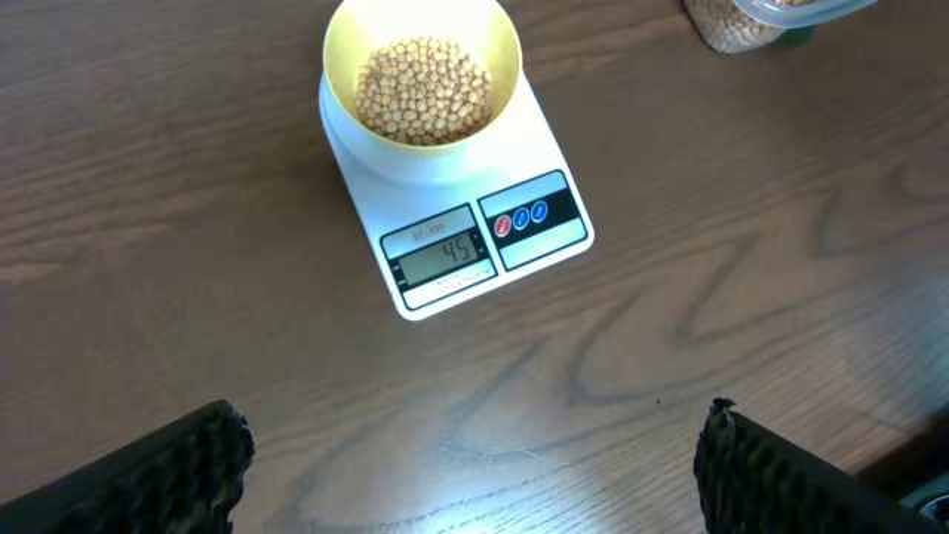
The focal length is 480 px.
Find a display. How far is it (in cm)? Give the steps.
Pixel: (452, 252)
Edges: (404, 272), (471, 245)
Size in the image = √((471 - 404)² + (272 - 245)²) = 72 px
Physical size ≈ 5.0 cm
Distance = focal length · physical size / size in the image = 480 · 5.0 / 72 = 33.3 cm
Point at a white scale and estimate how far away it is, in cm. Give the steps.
Pixel: (472, 214)
Edges: (354, 205), (548, 127)
Size in the image = √((548 - 354)² + (205 - 127)²) = 209 px
Physical size ≈ 15.0 cm
Distance = focal length · physical size / size in the image = 480 · 15.0 / 209 = 34.4 cm
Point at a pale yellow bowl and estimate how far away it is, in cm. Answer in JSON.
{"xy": [361, 30], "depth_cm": 30.6}
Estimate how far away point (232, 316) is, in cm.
32.6
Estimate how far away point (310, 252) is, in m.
0.339
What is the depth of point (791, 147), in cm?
39.9
